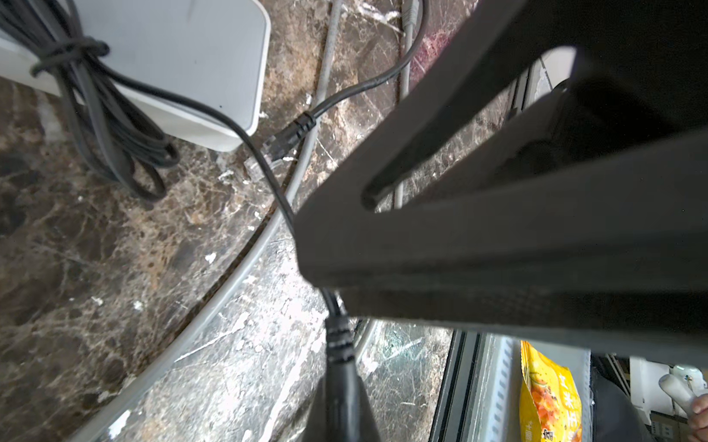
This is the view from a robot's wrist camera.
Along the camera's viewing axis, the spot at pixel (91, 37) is 92 millimeters out.
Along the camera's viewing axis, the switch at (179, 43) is 116 millimeters out.
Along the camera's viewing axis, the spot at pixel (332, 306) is 71 millimeters out.
